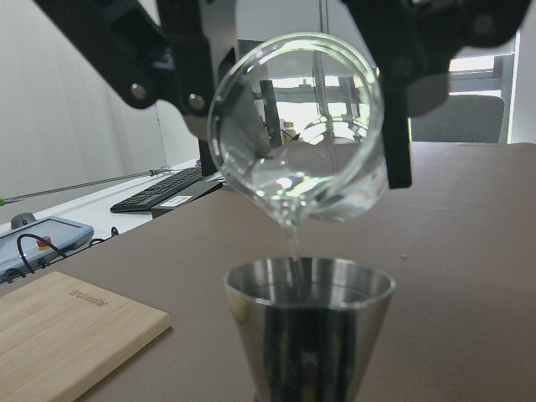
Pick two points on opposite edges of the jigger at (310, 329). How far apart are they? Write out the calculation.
Actual span ~ 3.5 cm
Edge pixels: (239, 329), (378, 329)
Span in the image = 378 - 239 = 139 px
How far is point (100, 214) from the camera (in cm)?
117.5
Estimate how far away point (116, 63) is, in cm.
11.3
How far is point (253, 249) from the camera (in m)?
0.604
